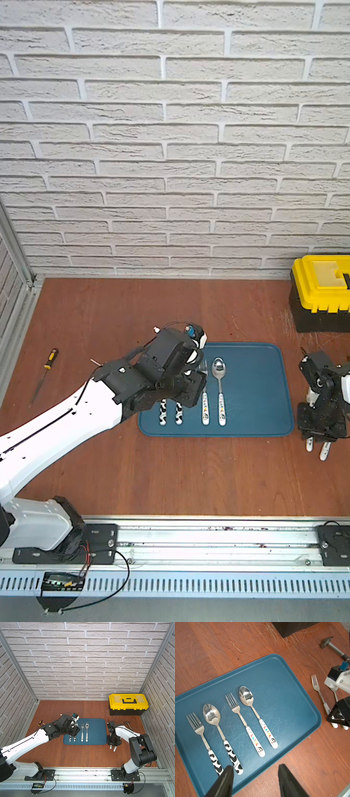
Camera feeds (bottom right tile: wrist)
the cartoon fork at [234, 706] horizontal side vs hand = left
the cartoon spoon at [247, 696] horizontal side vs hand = left
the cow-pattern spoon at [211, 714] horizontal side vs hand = left
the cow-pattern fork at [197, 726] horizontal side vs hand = left
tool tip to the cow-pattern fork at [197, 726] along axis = 142 mm
